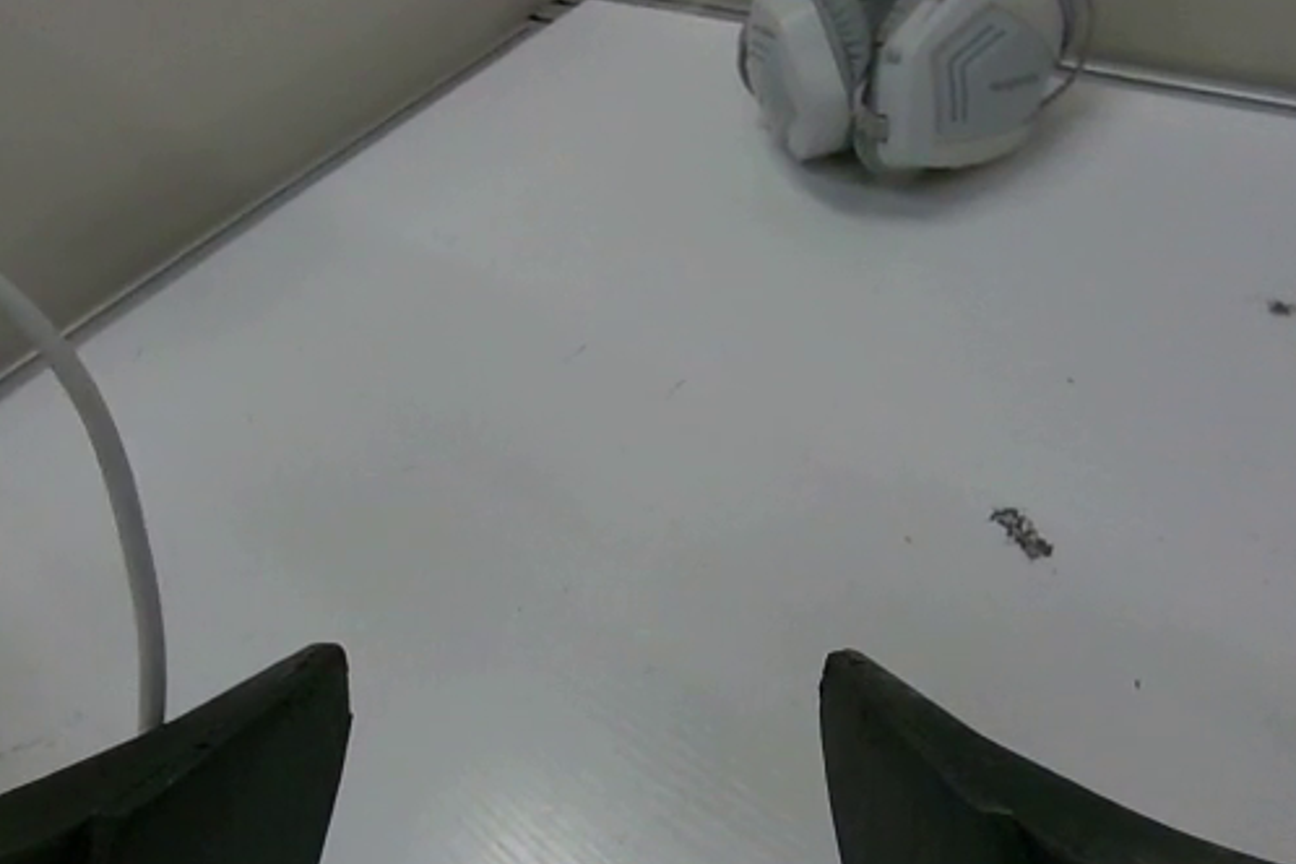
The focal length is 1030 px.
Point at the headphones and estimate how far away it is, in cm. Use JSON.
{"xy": [922, 61], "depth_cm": 48.3}
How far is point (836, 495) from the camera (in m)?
0.423
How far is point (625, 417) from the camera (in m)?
0.483
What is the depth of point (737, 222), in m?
0.564
